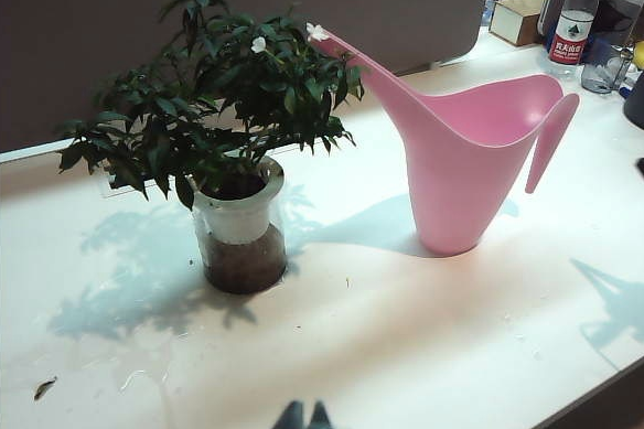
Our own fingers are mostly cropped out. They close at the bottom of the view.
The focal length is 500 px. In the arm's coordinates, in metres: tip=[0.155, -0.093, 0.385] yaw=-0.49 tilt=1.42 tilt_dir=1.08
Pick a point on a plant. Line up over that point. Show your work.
Plant: at (291, 74)
Where the gripper would land: below the picture
Offset right in the picture ≈ -0.044 m
Offset up in the picture ≈ 0.335 m
Picture right, in the arm's axes = (cos(yaw), sin(yaw)) = (cos(-0.49), sin(-0.49)) = (0.882, -0.471)
Picture up, in the arm's axes = (-sin(yaw), cos(yaw)) = (0.471, 0.882)
Move = offset right × picture right + offset up × picture up = -0.044 × (0.882, -0.471) + 0.335 × (0.471, 0.882) = (0.119, 0.316) m
Target = tip + move = (0.155, -0.093) + (0.119, 0.316) = (0.274, 0.223) m
Distance to move = √(0.119² + 0.316²) = 0.338 m
Already lined up (within 0.02 m)? 0.338 ≥ 0.02, so no
